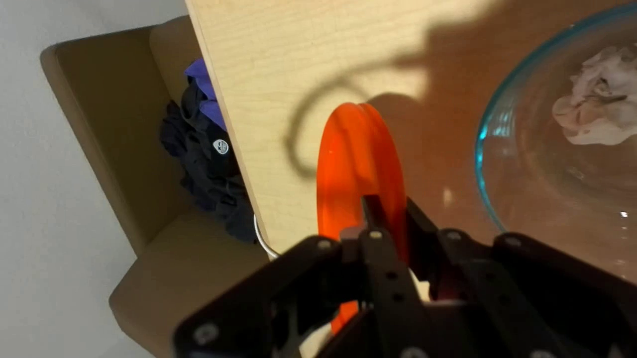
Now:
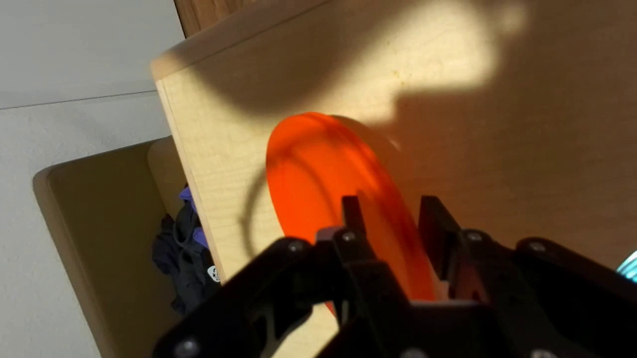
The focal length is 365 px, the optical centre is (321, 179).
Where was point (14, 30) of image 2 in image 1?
out of view
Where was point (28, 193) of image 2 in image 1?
[37, 69]
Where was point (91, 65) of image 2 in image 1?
out of view
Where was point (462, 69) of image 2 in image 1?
out of view
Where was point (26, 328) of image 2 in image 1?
[52, 195]
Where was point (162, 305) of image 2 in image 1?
[172, 184]
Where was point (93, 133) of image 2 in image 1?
[93, 13]
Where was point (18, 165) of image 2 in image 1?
[24, 42]
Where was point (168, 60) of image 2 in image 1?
out of view
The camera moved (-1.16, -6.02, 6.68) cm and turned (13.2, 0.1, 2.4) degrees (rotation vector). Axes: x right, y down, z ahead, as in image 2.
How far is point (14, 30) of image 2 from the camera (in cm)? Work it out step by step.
In image 1: out of view, so can't triangulate
Depth: about 89.7 cm
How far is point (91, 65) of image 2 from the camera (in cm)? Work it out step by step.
In image 1: out of view, so can't triangulate
Depth: about 102.7 cm
